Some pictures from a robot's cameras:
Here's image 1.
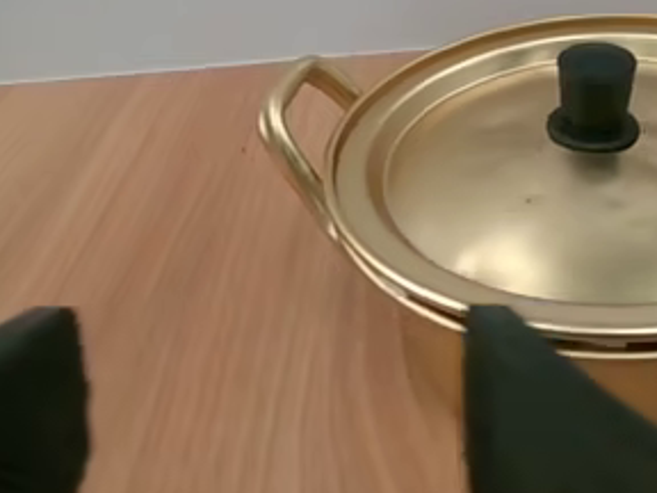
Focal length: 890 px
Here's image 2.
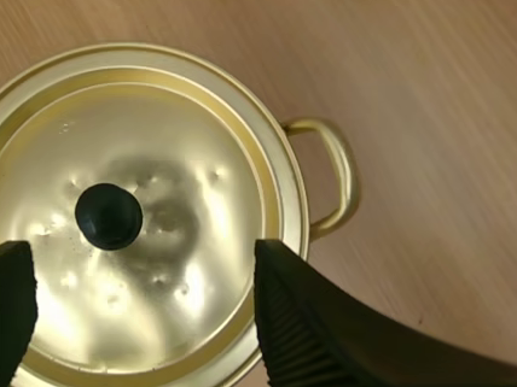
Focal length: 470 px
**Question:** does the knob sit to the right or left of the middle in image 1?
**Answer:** right

